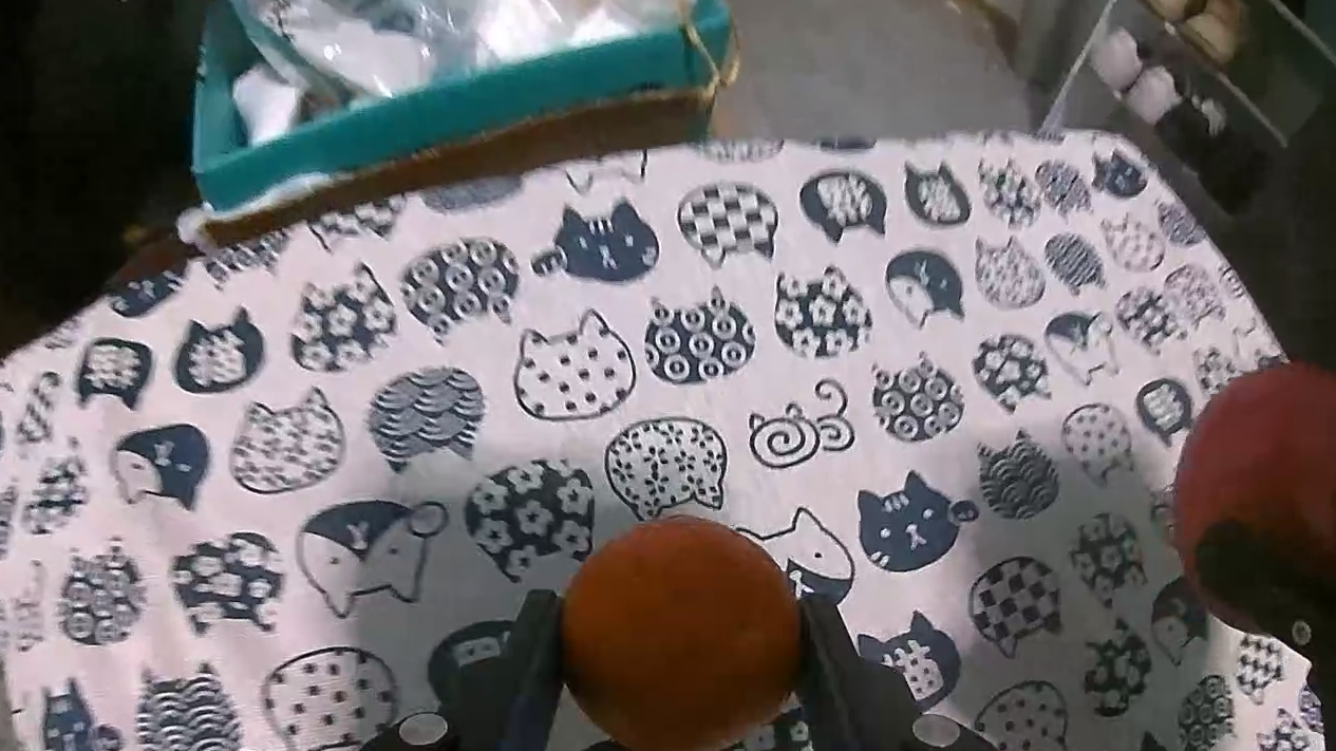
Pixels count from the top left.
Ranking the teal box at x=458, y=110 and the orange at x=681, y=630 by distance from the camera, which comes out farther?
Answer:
teal box
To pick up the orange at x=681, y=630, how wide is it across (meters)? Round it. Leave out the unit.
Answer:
0.04
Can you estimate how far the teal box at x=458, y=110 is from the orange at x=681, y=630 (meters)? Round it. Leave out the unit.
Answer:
0.34
